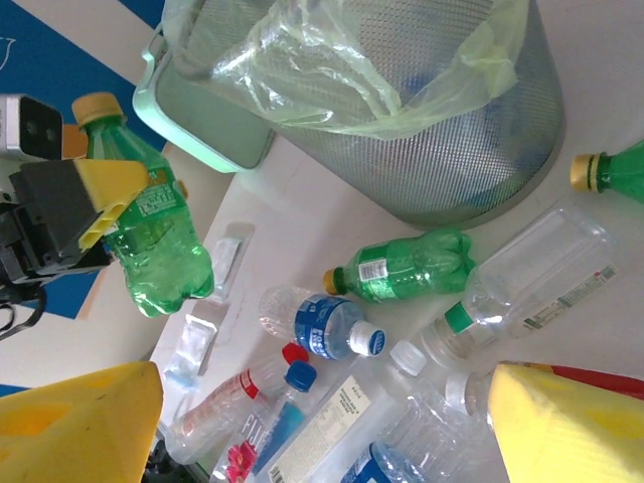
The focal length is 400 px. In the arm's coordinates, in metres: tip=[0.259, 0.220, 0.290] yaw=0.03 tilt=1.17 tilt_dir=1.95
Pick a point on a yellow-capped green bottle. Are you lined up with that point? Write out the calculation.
Yellow-capped green bottle: pixel (600, 171)
Where the gripper would land, going straight down: (572, 457)
Error right in the picture ≈ 0.085 m
Error up in the picture ≈ 0.189 m
Picture right, in the arm's axes = (cos(yaw), sin(yaw)) = (cos(0.03), sin(0.03)) = (1.000, 0.030)
Picture up, in the arm's axes = (-sin(yaw), cos(yaw)) = (-0.030, 1.000)
Move = error right · picture right + error up · picture up = 0.085 · (1.000, 0.030) + 0.189 · (-0.030, 1.000) = (0.079, 0.192) m
Goal = tip + move = (0.259, 0.220) + (0.079, 0.192) = (0.338, 0.412) m
Distance to move = √(0.079² + 0.192²) = 0.208 m
Lined up (within 0.02 m)? 0.208 ≥ 0.02, so no
